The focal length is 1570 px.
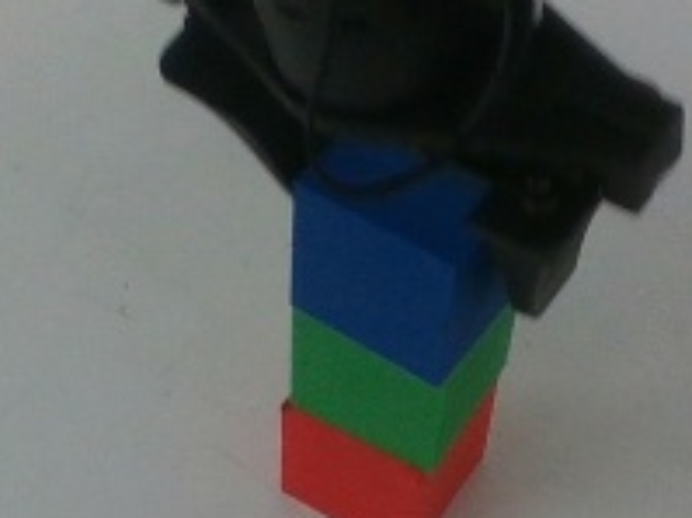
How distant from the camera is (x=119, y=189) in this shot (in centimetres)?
60.4

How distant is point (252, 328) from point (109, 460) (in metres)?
0.076

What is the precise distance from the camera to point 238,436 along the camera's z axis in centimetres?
53.2

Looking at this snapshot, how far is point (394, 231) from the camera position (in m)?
0.395

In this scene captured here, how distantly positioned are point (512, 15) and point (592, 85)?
35 mm

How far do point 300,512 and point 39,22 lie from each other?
0.264m

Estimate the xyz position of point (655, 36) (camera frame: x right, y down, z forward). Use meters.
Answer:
(0.132, -0.095, 0.691)

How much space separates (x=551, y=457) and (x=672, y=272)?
103 millimetres

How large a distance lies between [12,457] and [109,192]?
12.7 centimetres

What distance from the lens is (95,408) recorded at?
534mm

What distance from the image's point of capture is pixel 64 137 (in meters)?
0.620

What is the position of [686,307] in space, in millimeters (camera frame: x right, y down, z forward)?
(125, 18, 589)

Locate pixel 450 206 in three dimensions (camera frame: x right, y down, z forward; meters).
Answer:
(0.026, -0.013, 0.397)

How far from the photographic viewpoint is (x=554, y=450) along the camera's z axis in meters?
0.540

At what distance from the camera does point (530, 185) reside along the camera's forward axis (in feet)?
1.200

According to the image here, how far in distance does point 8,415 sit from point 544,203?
239mm

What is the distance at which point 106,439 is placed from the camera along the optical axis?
0.526 meters

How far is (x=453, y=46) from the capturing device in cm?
32.3
